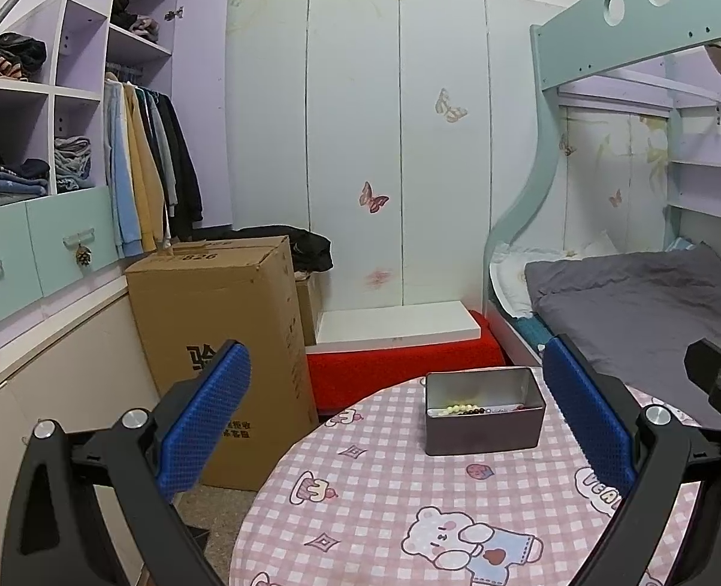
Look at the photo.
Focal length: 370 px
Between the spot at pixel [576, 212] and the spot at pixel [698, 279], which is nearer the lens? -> the spot at pixel [698, 279]
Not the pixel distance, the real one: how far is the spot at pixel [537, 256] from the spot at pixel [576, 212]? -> 0.31 m
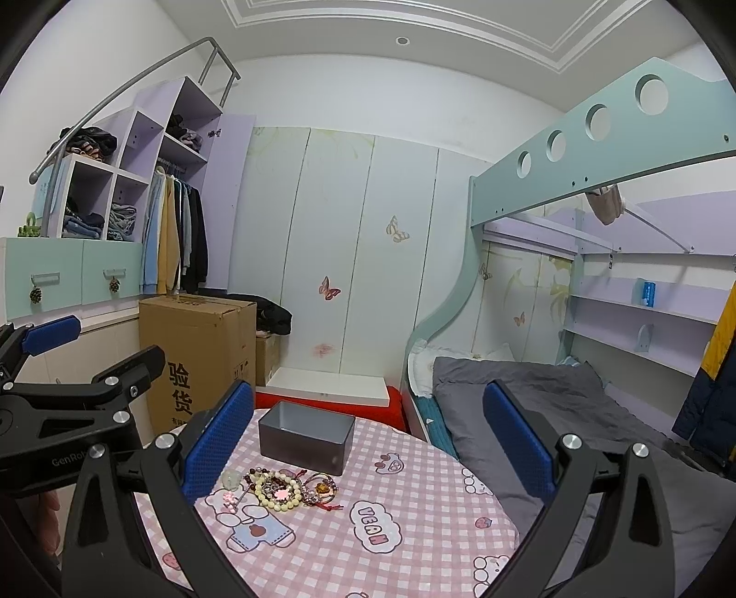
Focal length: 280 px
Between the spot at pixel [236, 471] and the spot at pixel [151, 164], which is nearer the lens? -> the spot at pixel [236, 471]
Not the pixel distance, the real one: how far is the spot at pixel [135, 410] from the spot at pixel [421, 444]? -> 1.17 m
